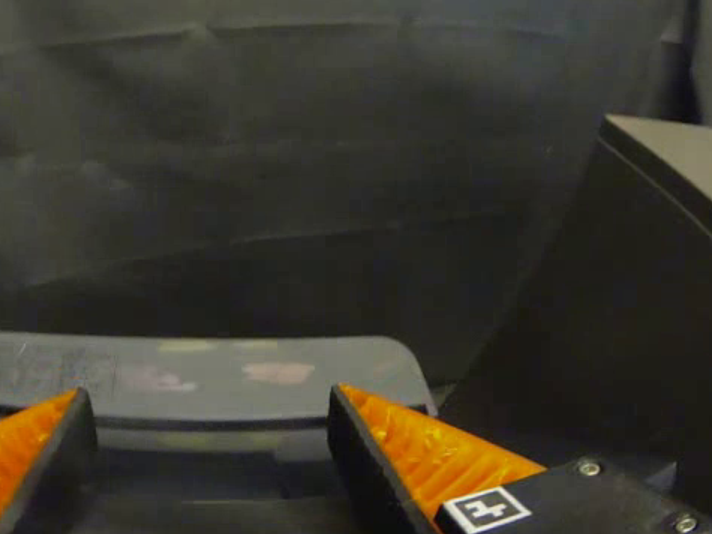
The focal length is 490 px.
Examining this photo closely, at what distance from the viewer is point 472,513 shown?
8.2 centimetres

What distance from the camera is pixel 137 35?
509 millimetres

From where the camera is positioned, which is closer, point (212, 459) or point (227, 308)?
point (212, 459)

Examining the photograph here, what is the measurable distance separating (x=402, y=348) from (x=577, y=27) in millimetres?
746

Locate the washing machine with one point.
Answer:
(207, 522)

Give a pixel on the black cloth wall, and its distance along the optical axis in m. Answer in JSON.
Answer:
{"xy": [177, 116], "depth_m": 0.598}

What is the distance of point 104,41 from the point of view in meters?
0.494

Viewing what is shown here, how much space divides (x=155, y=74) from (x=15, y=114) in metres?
0.198

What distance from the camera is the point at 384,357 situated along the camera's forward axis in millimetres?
360

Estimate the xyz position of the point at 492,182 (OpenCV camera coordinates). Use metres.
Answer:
(0.251, -0.162, 0.851)

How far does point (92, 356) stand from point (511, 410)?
319 millimetres

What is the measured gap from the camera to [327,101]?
664 millimetres

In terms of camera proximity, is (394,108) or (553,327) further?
(394,108)

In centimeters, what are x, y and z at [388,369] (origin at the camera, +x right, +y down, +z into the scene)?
(2.7, 8.5, 35.3)

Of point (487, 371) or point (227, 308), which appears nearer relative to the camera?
point (487, 371)

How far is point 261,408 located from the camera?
30.9 cm

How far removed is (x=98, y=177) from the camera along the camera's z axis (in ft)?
1.940

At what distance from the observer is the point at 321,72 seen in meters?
0.636

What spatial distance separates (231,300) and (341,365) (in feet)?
1.643
